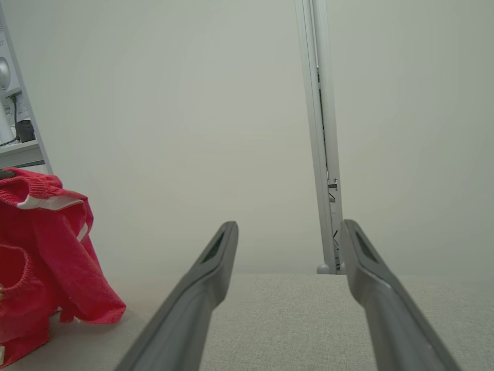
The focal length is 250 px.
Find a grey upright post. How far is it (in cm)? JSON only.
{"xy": [316, 128], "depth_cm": 70.1}
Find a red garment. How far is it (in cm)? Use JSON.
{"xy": [34, 242], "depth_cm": 33.6}
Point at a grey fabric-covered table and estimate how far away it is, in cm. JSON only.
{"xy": [290, 319], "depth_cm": 36.6}
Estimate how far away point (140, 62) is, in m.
0.711
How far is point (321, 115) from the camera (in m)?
0.698
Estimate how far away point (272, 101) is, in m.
0.695
